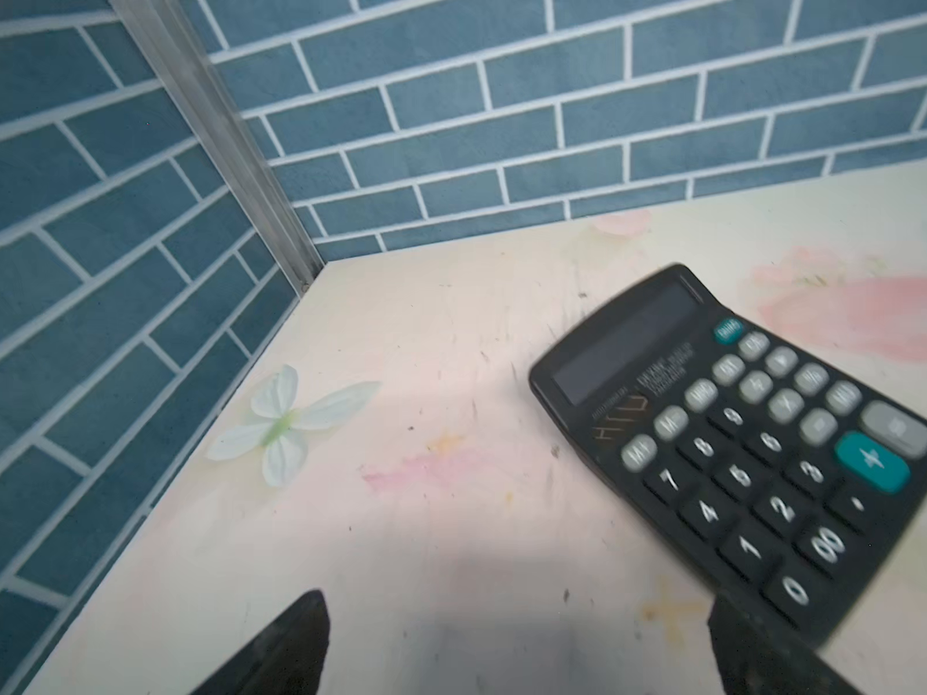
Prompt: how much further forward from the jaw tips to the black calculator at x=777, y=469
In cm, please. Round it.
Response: 6 centimeters

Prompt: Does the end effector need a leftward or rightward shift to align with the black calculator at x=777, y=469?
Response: right

